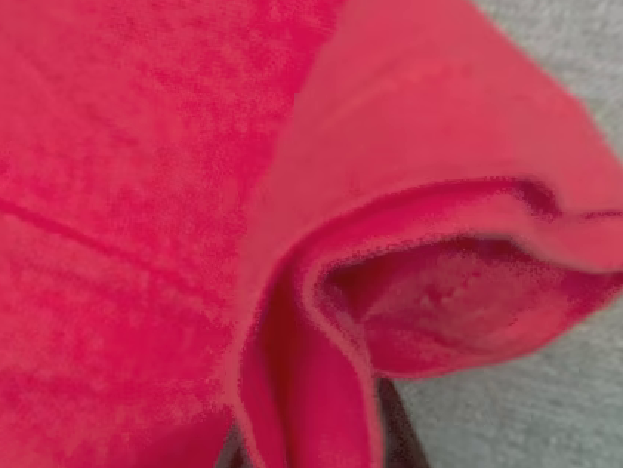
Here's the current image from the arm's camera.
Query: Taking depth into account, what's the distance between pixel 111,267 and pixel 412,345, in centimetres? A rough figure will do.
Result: 5 centimetres.
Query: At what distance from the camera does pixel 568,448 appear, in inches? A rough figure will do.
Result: 4 inches.
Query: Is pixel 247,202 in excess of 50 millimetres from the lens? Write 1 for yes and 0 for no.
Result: 1
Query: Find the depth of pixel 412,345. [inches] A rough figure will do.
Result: 4 inches.
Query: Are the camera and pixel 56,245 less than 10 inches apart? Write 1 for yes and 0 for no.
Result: 1
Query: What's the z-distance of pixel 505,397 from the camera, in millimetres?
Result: 95 millimetres.
